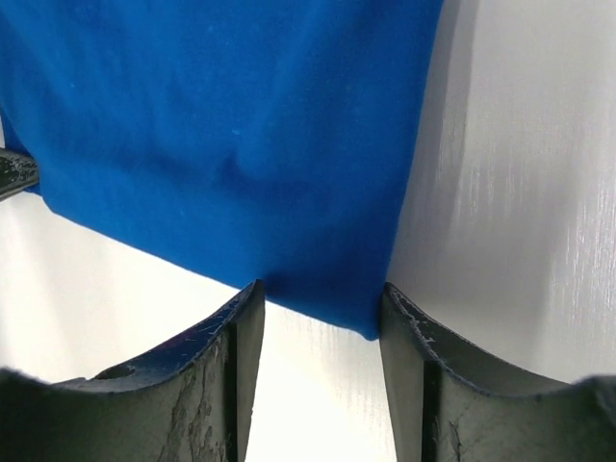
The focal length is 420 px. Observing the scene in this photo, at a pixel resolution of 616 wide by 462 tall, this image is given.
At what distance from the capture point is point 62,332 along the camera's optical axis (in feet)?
1.011

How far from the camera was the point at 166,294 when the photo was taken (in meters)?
0.224

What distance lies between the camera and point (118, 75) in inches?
7.65

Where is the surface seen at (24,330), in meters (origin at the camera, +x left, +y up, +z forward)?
(0.229, -0.081, 0.348)

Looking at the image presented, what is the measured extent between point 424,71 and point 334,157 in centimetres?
3.8

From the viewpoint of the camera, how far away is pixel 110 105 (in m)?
0.202

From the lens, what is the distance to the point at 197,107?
0.554ft

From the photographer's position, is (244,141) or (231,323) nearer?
(231,323)

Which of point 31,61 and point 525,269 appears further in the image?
point 31,61

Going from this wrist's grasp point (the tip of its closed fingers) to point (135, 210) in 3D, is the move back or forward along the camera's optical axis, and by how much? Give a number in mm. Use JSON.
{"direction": "forward", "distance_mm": 57}

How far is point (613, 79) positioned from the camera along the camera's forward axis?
0.322ft

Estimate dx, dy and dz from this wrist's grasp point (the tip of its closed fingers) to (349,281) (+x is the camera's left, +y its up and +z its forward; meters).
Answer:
(-0.010, 0.004, -0.003)

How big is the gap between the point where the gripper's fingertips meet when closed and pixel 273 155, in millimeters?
51

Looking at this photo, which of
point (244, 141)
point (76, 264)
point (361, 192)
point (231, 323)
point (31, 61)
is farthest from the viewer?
point (76, 264)

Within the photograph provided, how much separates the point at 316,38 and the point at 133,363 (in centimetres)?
10.5

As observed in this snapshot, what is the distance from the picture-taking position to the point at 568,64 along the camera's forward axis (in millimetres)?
103

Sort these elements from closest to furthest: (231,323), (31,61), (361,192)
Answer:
(231,323), (361,192), (31,61)

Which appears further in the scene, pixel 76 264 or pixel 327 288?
pixel 76 264

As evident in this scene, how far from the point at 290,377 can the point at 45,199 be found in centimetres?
19.2

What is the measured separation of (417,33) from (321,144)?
0.044 meters

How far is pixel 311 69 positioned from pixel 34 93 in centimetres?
18.8

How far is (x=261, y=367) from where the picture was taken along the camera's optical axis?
194mm

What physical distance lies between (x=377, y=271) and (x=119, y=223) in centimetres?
14.5

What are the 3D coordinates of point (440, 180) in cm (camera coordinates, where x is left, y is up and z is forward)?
(-4.2, 1.6, 12.8)

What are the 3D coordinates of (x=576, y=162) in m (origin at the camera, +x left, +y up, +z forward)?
(-0.072, 0.018, 0.106)

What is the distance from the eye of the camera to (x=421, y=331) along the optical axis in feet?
0.315

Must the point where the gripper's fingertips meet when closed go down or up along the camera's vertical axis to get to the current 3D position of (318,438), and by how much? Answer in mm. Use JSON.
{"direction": "down", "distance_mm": 70}
